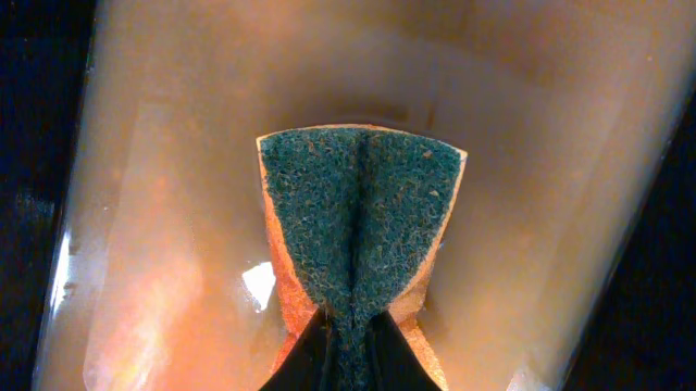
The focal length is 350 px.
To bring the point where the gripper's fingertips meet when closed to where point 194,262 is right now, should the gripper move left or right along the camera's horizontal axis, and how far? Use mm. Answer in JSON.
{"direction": "left", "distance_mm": 50}

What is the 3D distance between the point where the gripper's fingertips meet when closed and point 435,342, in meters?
0.040

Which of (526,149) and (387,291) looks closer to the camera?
(387,291)

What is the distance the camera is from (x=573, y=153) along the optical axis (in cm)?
10.7

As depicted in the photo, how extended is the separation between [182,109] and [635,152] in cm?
13.9

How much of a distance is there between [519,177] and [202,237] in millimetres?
101

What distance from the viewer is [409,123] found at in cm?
10.6

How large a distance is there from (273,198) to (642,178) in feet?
0.364

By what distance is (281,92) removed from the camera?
105mm

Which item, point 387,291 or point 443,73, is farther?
point 443,73

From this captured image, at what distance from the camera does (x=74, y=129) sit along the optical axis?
0.348 feet

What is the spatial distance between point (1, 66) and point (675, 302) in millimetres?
199

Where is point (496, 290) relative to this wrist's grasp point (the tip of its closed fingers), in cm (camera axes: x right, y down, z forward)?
(4.8, -0.3, 2.0)

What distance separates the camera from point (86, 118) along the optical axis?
0.351 ft

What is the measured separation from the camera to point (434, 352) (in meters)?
0.119

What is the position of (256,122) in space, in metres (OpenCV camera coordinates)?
(-0.029, -0.023, 0.107)

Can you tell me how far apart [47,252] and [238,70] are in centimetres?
8.4

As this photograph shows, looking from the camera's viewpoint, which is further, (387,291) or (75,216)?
(75,216)

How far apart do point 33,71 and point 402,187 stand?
4.07 inches

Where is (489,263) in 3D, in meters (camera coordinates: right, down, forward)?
(0.044, 0.021, 0.113)

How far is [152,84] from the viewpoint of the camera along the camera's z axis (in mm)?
105

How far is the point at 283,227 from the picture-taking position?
86mm

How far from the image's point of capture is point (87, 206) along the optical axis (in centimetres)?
11.2

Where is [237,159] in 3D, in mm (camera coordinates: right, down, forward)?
(-35, -12, 109)

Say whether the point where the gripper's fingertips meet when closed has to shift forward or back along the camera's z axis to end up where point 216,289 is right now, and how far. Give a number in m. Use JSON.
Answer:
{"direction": "forward", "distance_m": 0.021}
